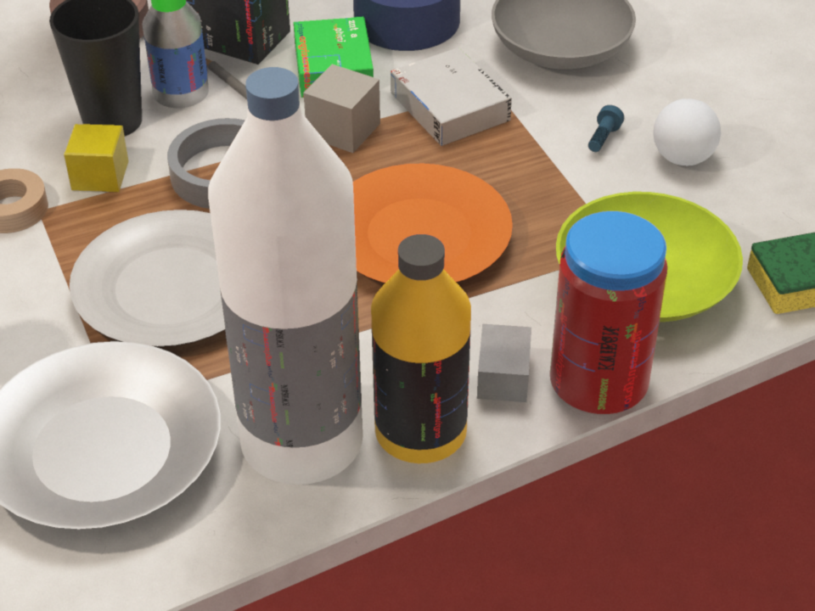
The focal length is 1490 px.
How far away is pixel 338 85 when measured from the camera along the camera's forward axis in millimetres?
1290

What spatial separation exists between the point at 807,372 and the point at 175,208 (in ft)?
4.014

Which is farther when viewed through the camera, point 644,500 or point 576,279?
point 644,500

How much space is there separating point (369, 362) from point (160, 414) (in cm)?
16.0

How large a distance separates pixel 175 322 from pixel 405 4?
411mm

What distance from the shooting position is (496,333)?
1.102 metres

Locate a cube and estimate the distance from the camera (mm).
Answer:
[96, 158], 1237 mm

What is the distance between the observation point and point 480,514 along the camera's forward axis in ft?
6.550

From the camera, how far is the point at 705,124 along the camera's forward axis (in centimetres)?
124.6

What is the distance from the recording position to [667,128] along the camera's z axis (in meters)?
1.253

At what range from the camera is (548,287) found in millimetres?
1179

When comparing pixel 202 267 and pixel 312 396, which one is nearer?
pixel 312 396

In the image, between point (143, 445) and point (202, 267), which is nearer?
point (143, 445)

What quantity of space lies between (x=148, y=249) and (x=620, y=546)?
967 mm

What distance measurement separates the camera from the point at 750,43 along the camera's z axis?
141.4cm

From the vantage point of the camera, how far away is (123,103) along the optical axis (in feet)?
4.234

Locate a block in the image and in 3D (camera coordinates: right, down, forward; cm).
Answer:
(503, 362), at (7.0, 4.1, 108.1)

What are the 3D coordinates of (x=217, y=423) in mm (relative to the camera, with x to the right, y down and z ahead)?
(-133, 83, 1050)

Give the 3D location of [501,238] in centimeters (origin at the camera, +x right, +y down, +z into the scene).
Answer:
(7.5, -5.4, 120.0)
